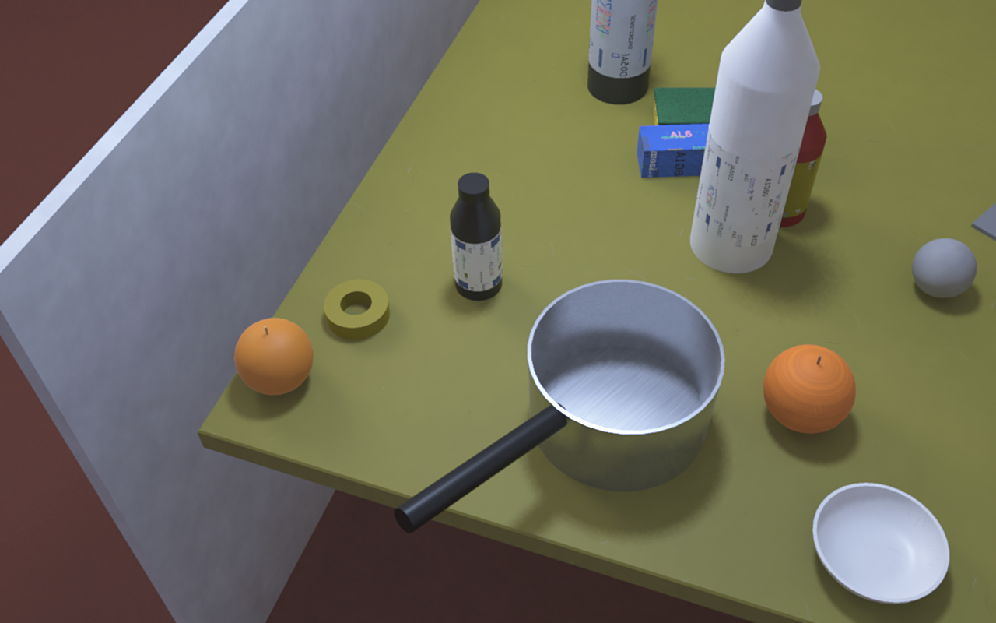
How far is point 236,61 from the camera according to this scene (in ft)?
3.807

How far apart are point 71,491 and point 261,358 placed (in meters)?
1.069

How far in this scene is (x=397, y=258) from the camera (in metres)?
1.101

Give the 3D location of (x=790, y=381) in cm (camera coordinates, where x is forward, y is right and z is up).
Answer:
(90.4, 25.7, -6.1)

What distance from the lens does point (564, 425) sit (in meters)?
0.857

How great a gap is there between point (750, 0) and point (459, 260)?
2.154ft

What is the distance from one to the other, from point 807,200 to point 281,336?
57.1cm

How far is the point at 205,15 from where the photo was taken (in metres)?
2.780

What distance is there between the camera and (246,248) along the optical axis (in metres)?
1.288

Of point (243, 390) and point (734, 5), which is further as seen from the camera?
point (734, 5)

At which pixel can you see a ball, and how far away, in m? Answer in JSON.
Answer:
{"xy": [944, 268], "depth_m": 1.008}

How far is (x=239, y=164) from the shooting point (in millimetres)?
1221

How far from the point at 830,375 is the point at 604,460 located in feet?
0.701

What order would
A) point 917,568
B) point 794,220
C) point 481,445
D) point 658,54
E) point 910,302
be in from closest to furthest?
point 917,568 → point 481,445 → point 910,302 → point 794,220 → point 658,54

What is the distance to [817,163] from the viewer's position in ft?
3.487

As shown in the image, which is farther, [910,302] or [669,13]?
[669,13]

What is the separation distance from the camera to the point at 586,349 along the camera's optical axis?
1009 millimetres

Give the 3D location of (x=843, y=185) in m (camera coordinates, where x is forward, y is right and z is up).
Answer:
(1.161, 0.390, 0.142)
